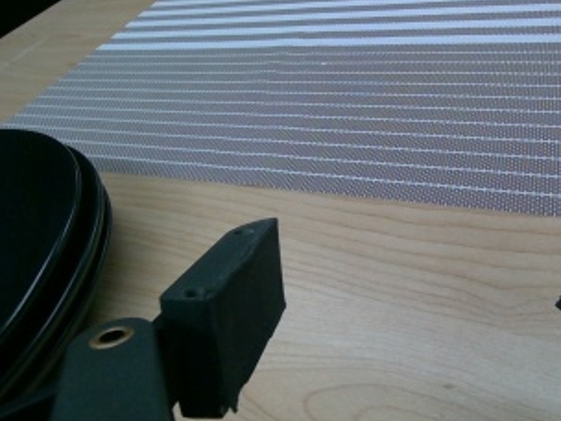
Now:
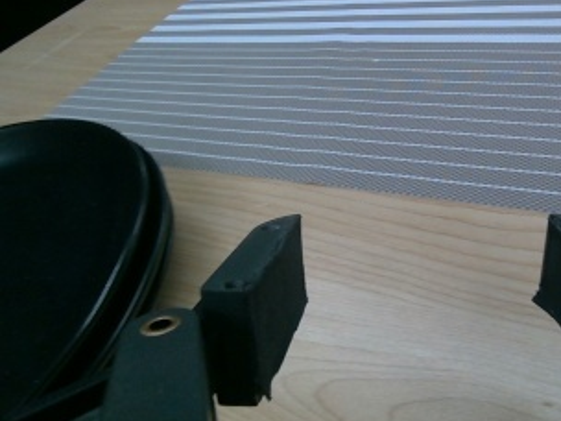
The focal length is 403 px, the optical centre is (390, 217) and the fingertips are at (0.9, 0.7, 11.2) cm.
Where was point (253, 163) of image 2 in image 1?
[199, 167]
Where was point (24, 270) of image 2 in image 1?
out of view
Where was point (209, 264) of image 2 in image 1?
[151, 266]
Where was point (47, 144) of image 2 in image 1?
out of view
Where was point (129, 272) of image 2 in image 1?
[56, 274]
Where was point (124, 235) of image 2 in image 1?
[54, 237]
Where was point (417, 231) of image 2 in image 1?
[346, 229]
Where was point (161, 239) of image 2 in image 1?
[93, 241]
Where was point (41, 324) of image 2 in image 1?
out of view
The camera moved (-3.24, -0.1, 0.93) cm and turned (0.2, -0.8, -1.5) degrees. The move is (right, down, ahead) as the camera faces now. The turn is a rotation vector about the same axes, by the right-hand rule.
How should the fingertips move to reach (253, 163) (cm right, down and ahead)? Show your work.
Same point in image 1: (199, 167)
Lens distortion: small
With the camera's turn undone = (199, 167) rotated by (-0.2, 0.8, 1.5) degrees = (207, 164)
Disparity in x = 207 - 253 = -46 px
Pixels from centre = 207 - 390 = -183 px
Depth = (focal length × move right - pixels from centre × move ahead) / disparity = (403 × (-3.24) - (-183) × 0.93) / (-46) = (-1305.72 - (-170.19)) / (-46) = -1135.53 / (-46) = 24.7 cm
Right of the camera = (x - centre x) × depth / focal length = (253 - 390) × 24.7 / 403 = -8.4 cm
Down from the camera = (y - centre y) × depth / focal length = (163 - 217) × 24.7 / 403 = -3.3 cm
From the fingertips = (right, down, depth) - fingertips = (-8.4, -3.3, 24.7) - (0.9, 0.7, 11.2) = (-9.3, -4.0, 13.5) cm
Between the fingers? no
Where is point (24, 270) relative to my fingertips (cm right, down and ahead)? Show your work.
Same point in image 1: out of view, so can't triangulate
Estimated depth ≈ 18.1 cm
Right of the camera ≈ -16.6 cm
Down from the camera ≈ 2.4 cm
From the fingertips = (right, down, depth) - fingertips = (-16.6, 2.4, 18.1) - (0.9, 0.7, 11.2) = (-17.5, 1.7, 6.9) cm
Between the fingers? no
